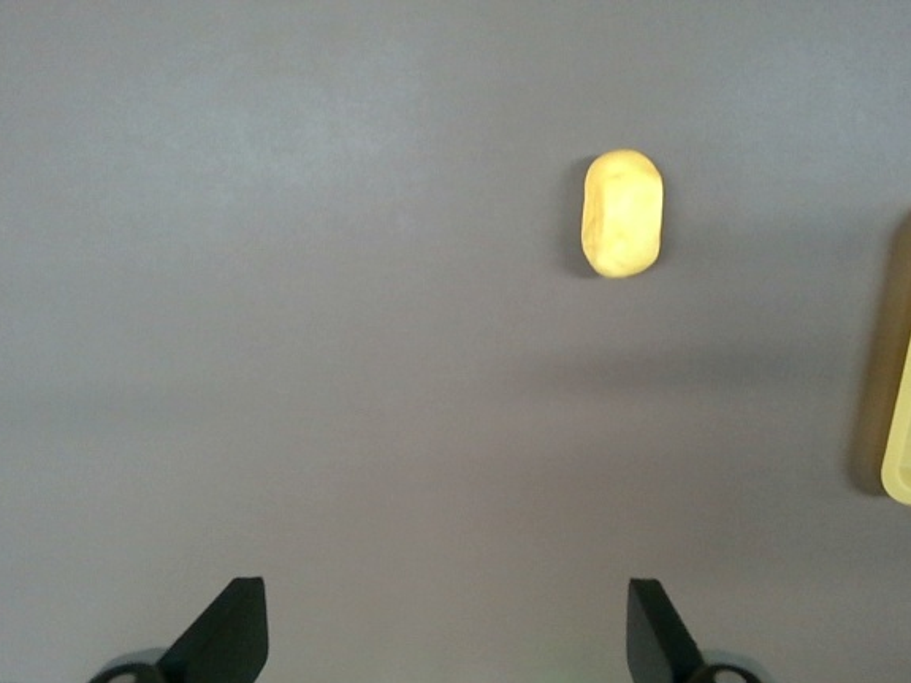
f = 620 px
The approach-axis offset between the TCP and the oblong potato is 11.4 inches.
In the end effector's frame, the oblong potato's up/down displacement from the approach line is 6.4 inches up.
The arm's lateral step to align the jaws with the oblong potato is 4.3 inches to the right.
